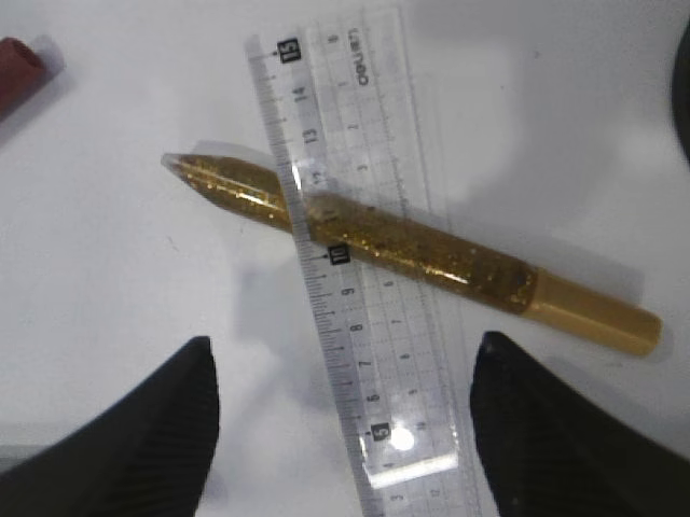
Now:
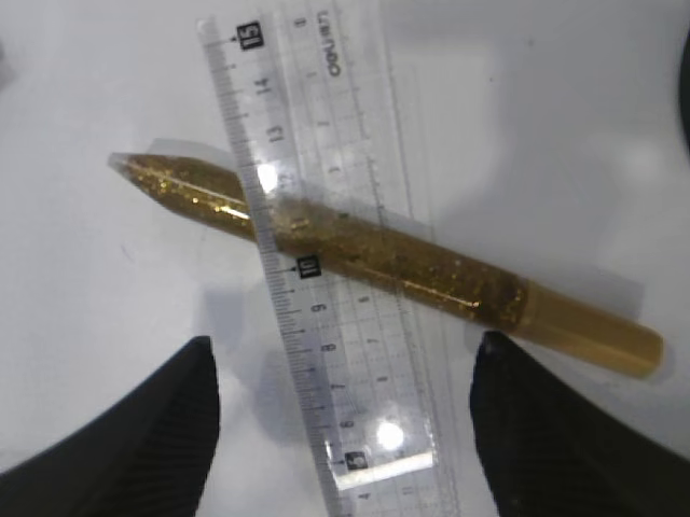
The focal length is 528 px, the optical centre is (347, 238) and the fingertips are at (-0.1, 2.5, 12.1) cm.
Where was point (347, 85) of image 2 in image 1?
[374, 93]
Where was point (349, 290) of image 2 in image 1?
[375, 275]
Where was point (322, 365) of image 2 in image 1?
[351, 344]
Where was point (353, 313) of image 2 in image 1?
[378, 296]
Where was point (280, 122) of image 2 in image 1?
[315, 125]
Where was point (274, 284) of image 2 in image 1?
[307, 270]
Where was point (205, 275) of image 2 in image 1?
[243, 262]
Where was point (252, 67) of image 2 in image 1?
[291, 77]
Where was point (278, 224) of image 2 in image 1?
[312, 216]
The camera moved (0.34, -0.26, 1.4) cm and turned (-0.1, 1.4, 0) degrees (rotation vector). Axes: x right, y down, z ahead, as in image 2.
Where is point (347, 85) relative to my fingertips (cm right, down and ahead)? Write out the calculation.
Same point in image 1: (374, 93)
Lens distortion: small
Corrected for the turn = (374, 93) rotated by (0.1, -1.4, 0) degrees = (361, 92)
Shift in x = 361 − 347 = 14 px
Pixels from centre = 361 − 347 = 14 px
Depth = (focal length × move right − pixels from centre × move ahead) / shift = (528 × 0.34 − 14 × 1.4) / 14 = (179.52 − 19.6) / 14 = 159.92 / 14 = 11.4 cm
Right of the camera = (x − centre x) × depth / focal length = (347 − 347) × 11.4 / 528 = 0.0 cm
Down from the camera = (y − centre y) × depth / focal length = (85 − 238) × 11.4 / 528 = -3.3 cm
From the fingertips = (right, down, depth) − fingertips = (0.0, -3.3, 11.4) − (-0.1, 2.5, 12.1) = (0.1, -5.8, -0.7) cm
Is that point where the fingertips would close? no
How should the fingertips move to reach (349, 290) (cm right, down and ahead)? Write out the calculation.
Same point in image 1: (375, 275)
Lens distortion: small
Corrected for the turn = (375, 275) rotated by (0.1, -1.4, 0) degrees = (362, 274)
Shift in y = 274 − 290 = -16 px
Pixels from centre = 274 − 238 = 36 px
Depth = (focal length × move down − pixels from centre × move ahead) / shift = (528 × (-0.26) − 36 × 1.4) / (-16) = (-137.28 − 50.4) / (-16) = -187.68 / (-16) = 11.7 cm
Right of the camera = (x − centre x) × depth / focal length = (349 − 347) × 11.7 / 528 = 0.0 cm
Down from the camera = (y − centre y) × depth / focal length = (290 − 238) × 11.7 / 528 = 1.2 cm
From the fingertips = (right, down, depth) − fingertips = (0.0, 1.2, 11.7) − (-0.1, 2.5, 12.1) = (0.1, -1.3, -0.4) cm
Is that point where the fingertips would close? maybe
